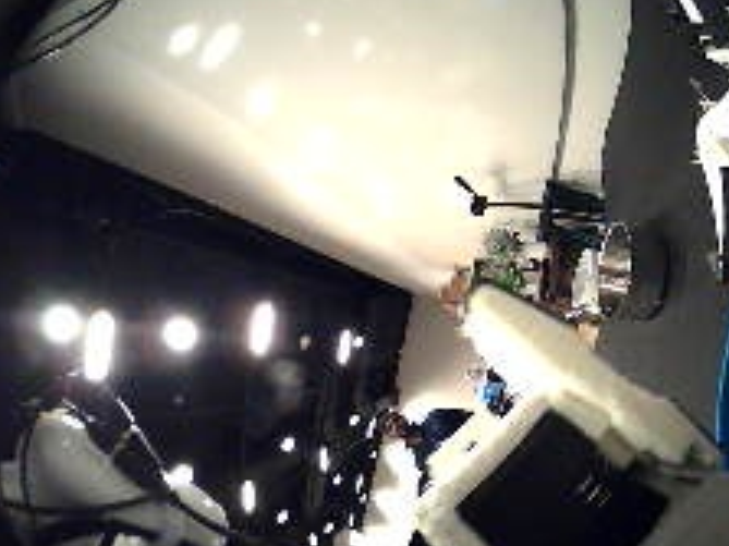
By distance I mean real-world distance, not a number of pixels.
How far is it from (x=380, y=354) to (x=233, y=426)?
3562 mm

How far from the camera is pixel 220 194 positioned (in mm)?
1968

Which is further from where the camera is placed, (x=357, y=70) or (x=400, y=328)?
(x=400, y=328)

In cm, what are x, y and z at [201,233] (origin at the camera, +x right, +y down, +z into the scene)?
(-182.8, -45.2, 255.1)

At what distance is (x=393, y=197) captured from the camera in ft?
4.93

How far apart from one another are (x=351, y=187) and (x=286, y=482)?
5029 millimetres

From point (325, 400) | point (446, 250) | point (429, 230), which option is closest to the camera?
point (429, 230)

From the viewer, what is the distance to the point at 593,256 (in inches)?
32.16

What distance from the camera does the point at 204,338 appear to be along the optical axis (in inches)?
104.80

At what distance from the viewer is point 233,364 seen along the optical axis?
297.2cm

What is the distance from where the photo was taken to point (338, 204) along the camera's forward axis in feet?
5.81

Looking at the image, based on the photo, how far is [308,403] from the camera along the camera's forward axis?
4.08 meters

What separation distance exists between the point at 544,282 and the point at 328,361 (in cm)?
391.2

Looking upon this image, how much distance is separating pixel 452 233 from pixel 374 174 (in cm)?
83.6

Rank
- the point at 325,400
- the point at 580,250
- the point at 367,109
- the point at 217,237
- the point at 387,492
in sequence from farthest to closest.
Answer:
the point at 387,492, the point at 325,400, the point at 217,237, the point at 580,250, the point at 367,109

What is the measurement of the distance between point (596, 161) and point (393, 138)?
0.83 meters

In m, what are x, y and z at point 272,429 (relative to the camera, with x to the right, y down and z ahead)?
(-1.540, 2.445, 3.468)

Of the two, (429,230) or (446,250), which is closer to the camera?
(429,230)

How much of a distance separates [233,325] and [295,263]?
1.22 metres

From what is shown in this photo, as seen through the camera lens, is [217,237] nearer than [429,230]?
No

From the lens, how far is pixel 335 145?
112.5cm

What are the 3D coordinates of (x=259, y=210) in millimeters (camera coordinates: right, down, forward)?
(-963, -570, 2217)

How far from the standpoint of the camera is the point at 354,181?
1.42 metres
